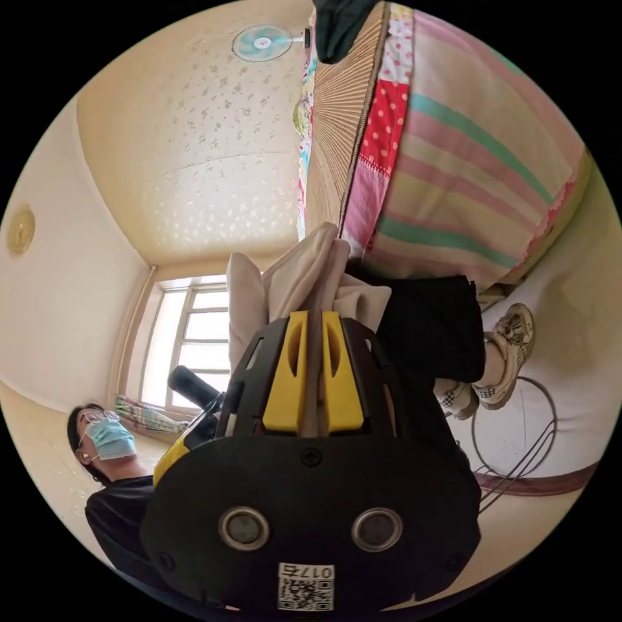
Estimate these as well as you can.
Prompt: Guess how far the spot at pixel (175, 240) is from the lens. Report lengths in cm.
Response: About 193.5 cm.

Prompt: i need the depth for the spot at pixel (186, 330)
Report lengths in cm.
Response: About 214.4 cm.

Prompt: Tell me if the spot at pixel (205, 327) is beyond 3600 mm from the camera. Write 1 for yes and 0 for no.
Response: 0

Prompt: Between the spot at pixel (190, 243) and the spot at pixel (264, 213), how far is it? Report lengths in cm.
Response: About 114.7 cm.

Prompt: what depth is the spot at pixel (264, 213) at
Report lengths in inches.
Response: About 72.0 in.

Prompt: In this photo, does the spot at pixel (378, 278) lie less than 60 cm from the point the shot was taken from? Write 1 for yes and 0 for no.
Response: 1

